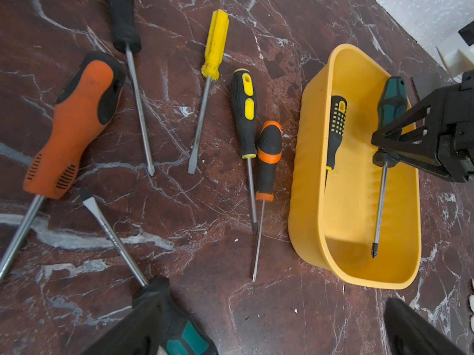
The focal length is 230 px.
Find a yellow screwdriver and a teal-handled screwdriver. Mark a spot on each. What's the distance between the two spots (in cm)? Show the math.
Yellow screwdriver: pixel (215, 43), depth ≈ 22.4 cm
Teal-handled screwdriver: pixel (391, 100), depth ≈ 27.2 cm
Gap in the image plane ≈ 20.2 cm
Depth gap = 27.2 - 22.4 = 4.8 cm
Straight-line distance = sqrt(gap in the image plane^2 + depth gap^2) = sqrt(20.2^2 + 4.8^2) = 20.8 cm
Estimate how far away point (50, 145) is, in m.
0.144
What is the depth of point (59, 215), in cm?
15.5
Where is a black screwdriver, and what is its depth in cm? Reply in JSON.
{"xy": [121, 15], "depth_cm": 18.0}
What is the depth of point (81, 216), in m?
0.161
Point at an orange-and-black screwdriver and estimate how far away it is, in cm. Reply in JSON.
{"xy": [268, 156], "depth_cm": 23.0}
